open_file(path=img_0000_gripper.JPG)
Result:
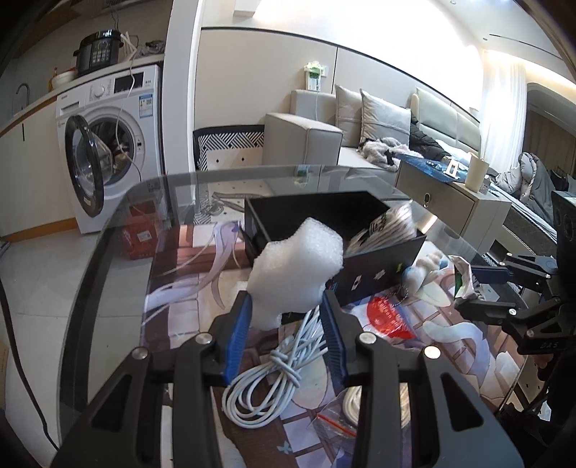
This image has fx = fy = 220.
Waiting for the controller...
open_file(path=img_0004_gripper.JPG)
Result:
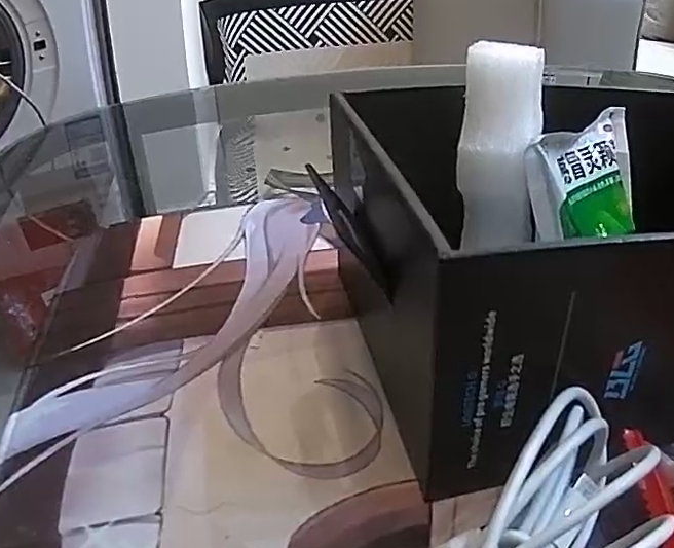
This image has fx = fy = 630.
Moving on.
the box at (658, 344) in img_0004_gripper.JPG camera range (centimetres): 14.0
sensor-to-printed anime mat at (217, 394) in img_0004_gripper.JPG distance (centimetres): 19.6
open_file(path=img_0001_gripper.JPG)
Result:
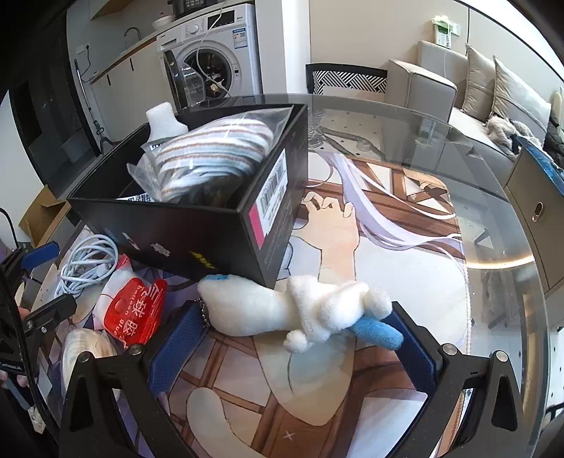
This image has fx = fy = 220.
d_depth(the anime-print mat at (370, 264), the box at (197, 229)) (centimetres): 5.7
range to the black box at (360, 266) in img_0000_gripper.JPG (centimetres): 18.8
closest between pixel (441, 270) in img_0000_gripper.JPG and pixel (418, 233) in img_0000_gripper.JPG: pixel (418, 233) in img_0000_gripper.JPG
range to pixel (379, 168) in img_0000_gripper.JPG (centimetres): 108.7
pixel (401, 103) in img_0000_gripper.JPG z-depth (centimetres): 160.8
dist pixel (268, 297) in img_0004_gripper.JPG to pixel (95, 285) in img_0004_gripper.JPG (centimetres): 8.2
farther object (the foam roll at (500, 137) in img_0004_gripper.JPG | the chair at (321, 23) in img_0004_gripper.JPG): chair
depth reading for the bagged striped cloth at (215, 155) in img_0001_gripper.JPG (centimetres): 7.4
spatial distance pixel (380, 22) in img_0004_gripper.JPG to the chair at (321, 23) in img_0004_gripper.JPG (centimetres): 14.9
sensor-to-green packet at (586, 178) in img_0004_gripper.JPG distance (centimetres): 21.2
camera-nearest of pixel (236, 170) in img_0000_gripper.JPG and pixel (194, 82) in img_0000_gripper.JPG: pixel (236, 170) in img_0000_gripper.JPG
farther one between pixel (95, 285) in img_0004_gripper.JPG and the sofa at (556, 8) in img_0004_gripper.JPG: sofa at (556, 8) in img_0004_gripper.JPG
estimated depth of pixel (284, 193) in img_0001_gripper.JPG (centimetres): 11.7
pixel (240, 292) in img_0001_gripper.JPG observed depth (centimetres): 9.8
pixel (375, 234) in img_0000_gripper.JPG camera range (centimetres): 21.9
